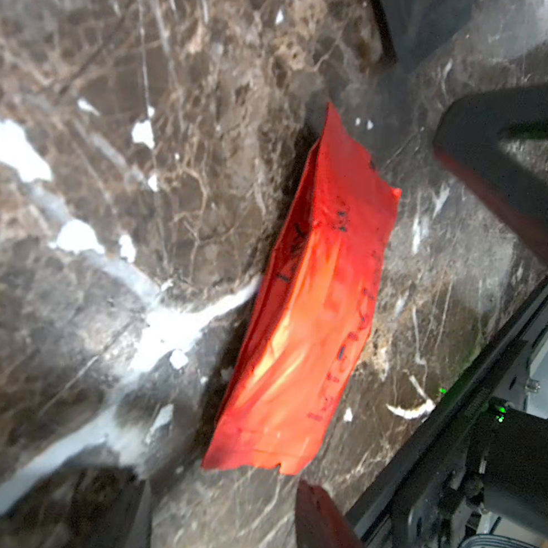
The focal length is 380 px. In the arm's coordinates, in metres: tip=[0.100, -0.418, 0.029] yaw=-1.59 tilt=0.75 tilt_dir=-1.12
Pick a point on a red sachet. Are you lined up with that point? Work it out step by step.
Red sachet: at (311, 322)
Going straight down, the gripper lands at: (187, 471)
Offset right in the image ≈ 0.029 m
Offset up in the image ≈ 0.040 m
Image right, in the arm's axes = (cos(yaw), sin(yaw)) = (cos(-1.59), sin(-1.59)) = (-0.019, -1.000)
Image up, in the arm's axes = (-sin(yaw), cos(yaw)) = (1.000, -0.019)
Move = offset right * image right + offset up * image up = 0.029 * (-0.019, -1.000) + 0.040 * (1.000, -0.019) = (0.039, -0.030) m
Goal = tip + move = (0.100, -0.418) + (0.039, -0.030) = (0.139, -0.448) m
Length of the move = sqrt(0.039^2 + (-0.030)^2) = 0.049 m
Lined up (within 0.02 m)? 0.049 >= 0.02, so no
